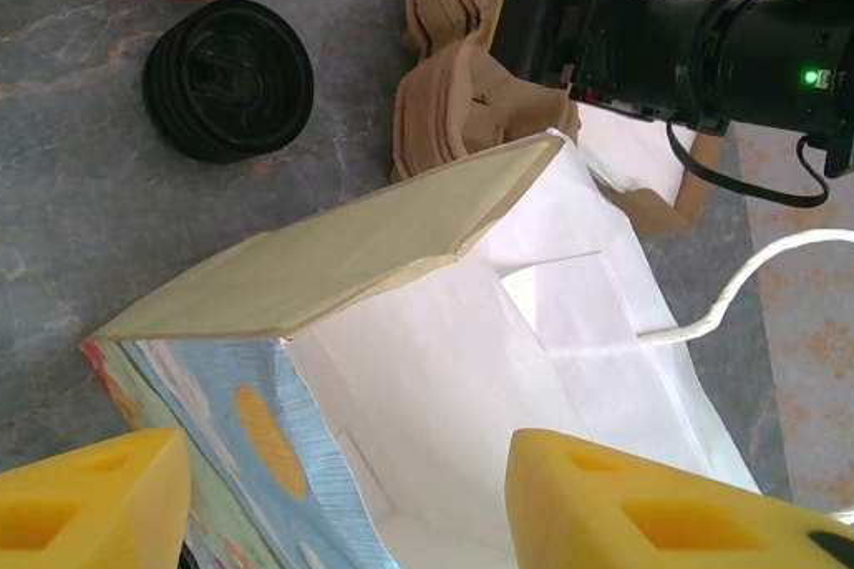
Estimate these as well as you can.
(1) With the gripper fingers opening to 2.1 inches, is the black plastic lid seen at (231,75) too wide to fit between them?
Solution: Yep.
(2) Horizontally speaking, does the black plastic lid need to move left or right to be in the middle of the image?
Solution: Right.
